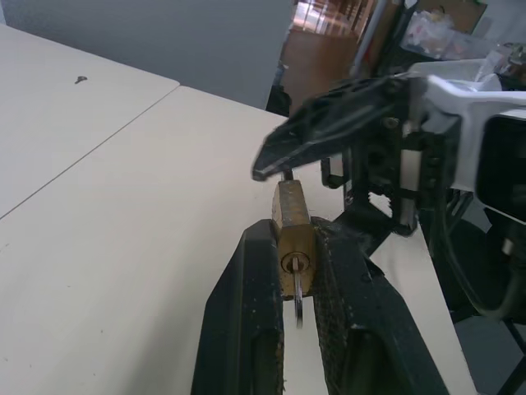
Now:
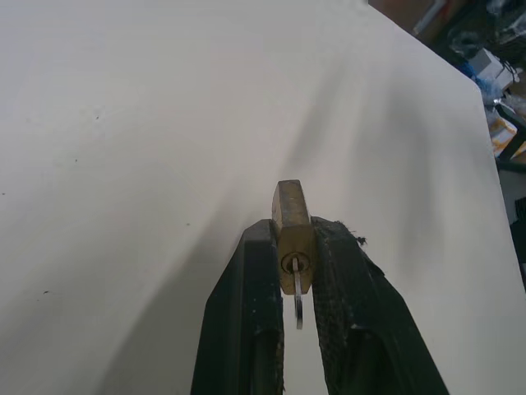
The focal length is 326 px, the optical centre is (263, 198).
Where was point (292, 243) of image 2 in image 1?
on the gripper
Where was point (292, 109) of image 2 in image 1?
hidden
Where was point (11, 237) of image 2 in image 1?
out of view
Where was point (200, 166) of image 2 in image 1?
[180, 336]
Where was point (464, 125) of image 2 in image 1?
hidden
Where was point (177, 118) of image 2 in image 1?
[156, 302]
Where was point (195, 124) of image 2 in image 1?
[169, 301]
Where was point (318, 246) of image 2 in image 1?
on the gripper
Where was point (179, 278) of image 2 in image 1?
out of view
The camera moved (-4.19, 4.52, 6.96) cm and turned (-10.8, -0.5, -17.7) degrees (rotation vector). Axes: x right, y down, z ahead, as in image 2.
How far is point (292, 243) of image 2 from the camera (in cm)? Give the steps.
Match in image 1: it moves with the camera, so can't triangulate
Estimated depth ≈ 8.7 cm
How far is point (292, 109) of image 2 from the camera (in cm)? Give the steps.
Match in image 1: hidden, so can't triangulate
Estimated depth ≈ 21.9 cm
